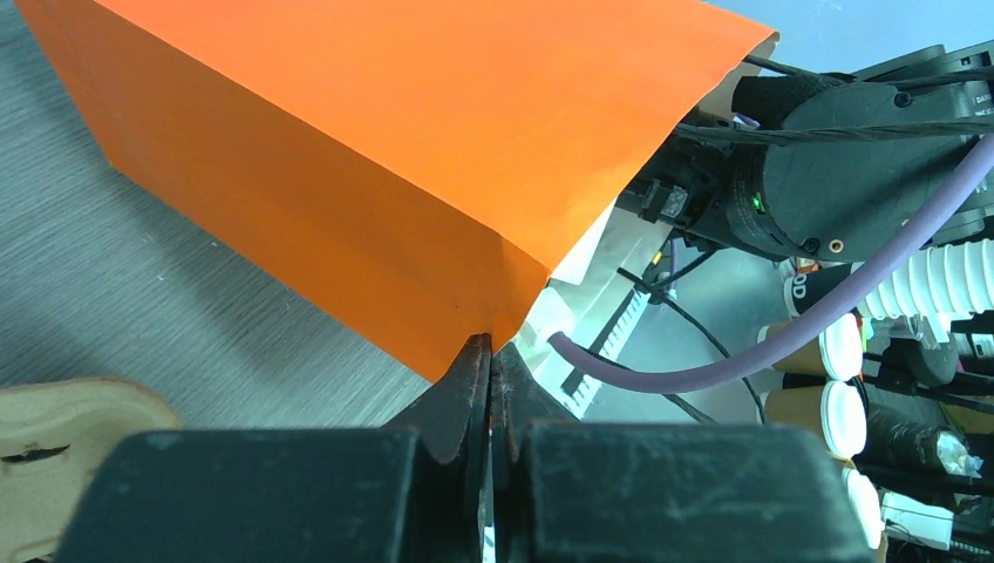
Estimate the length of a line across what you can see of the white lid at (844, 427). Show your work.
True size: about 8.9 cm
Opposite edges: (840, 381), (847, 457)
Size in pixels = sqrt((847 - 840)^2 + (457 - 381)^2) = 76 px
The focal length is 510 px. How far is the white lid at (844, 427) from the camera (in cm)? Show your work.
Depth = focal length * true size / size in pixels = 510 * 8.9 / 76 = 59.7 cm
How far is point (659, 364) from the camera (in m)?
0.558
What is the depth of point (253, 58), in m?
0.146
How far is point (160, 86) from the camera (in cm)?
17.1
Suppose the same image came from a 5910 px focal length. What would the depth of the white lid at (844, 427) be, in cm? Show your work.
Depth = focal length * true size / size in pixels = 5910 * 8.9 / 76 = 692.1 cm
